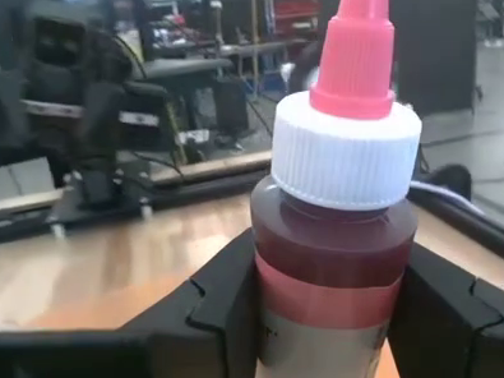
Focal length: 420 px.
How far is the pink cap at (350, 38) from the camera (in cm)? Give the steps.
Real span ~ 1.1 cm
Edges: (326, 38), (393, 38)
Apparent span = 393 - 326 = 67 px
Depth = focal length * real span / apparent span = 420 * 1.1 / 67 = 6.9 cm
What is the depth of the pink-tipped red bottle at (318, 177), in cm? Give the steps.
Real span ~ 2.5 cm
Edges: (270, 175), (408, 182)
Apparent span = sqrt((408 - 270)**2 + (182 - 175)**2) = 138 px
Depth = focal length * real span / apparent span = 420 * 2.5 / 138 = 7.6 cm
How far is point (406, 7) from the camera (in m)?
3.294
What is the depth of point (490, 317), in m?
0.061
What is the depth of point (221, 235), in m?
0.471
